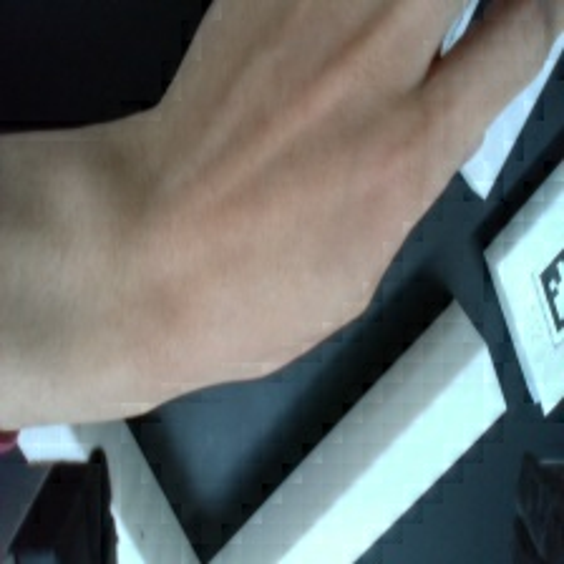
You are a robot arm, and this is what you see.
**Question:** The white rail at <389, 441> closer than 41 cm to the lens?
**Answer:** yes

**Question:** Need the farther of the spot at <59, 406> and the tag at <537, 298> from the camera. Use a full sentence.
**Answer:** Ranking the spot at <59, 406> and the tag at <537, 298> by depth, the farther comes out as the tag at <537, 298>.

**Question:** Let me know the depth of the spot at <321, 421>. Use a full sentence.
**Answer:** The distance between the lens and the spot at <321, 421> is 19.9 cm.

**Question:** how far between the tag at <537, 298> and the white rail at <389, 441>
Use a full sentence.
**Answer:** The actual distance between the tag at <537, 298> and the white rail at <389, 441> is close to 7.8 cm.

